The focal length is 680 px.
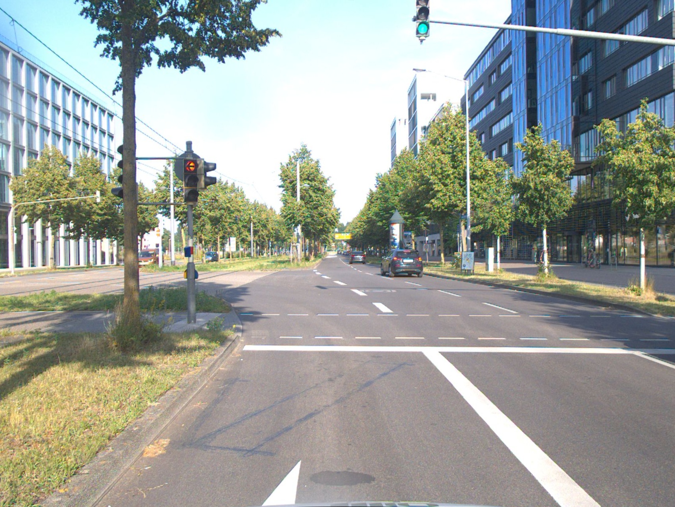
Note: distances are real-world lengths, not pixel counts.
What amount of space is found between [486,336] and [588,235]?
4825 cm

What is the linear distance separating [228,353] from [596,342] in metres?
6.16

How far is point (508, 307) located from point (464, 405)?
38.8ft

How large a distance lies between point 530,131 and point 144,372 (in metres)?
24.1

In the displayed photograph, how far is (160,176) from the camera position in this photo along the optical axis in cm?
6557

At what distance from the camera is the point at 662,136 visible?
64.3 ft

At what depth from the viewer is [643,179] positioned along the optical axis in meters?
19.0

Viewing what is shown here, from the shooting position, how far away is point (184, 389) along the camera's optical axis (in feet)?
22.2

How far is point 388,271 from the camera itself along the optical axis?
123 ft

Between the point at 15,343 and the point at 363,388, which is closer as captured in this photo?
the point at 363,388

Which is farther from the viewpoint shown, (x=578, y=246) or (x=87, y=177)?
(x=87, y=177)

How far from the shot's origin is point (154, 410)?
19.3ft

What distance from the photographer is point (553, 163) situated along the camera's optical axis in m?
27.8

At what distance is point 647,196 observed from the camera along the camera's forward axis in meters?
19.3

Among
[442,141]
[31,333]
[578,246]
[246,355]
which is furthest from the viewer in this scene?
[578,246]

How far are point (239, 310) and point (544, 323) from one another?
24.0 feet

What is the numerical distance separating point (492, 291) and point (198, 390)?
1855 cm

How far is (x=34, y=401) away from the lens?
241 inches

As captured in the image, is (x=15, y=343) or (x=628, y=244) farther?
(x=628, y=244)

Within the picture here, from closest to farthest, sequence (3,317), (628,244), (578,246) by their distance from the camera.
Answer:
1. (3,317)
2. (628,244)
3. (578,246)

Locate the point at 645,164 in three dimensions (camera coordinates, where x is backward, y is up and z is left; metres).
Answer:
(-18.39, 2.32, -8.38)

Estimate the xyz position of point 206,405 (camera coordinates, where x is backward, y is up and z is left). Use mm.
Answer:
(-6637, -1405, 1268)

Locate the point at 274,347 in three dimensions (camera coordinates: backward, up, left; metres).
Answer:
(-10.63, -1.38, 0.98)
